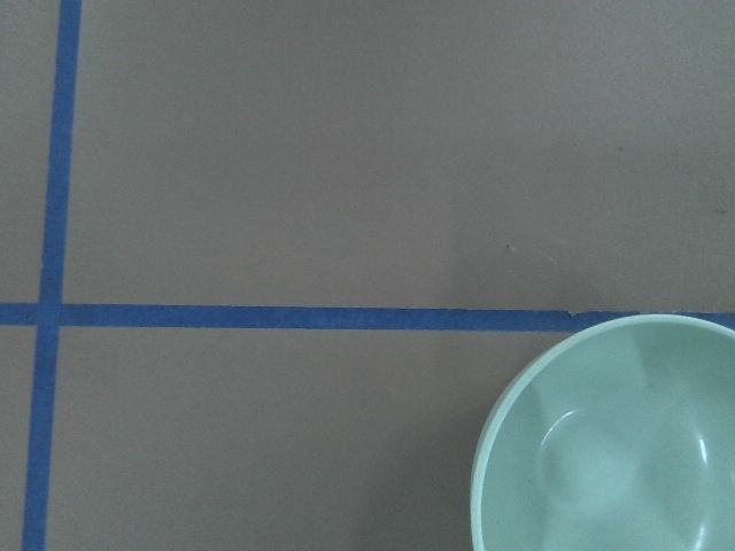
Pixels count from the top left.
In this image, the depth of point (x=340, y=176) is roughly 24 centimetres.
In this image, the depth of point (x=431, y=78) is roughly 25 centimetres.
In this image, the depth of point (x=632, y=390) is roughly 23 centimetres.
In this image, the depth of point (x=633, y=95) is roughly 25 centimetres.
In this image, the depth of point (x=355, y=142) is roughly 25 centimetres.
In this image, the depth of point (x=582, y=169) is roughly 25 centimetres.
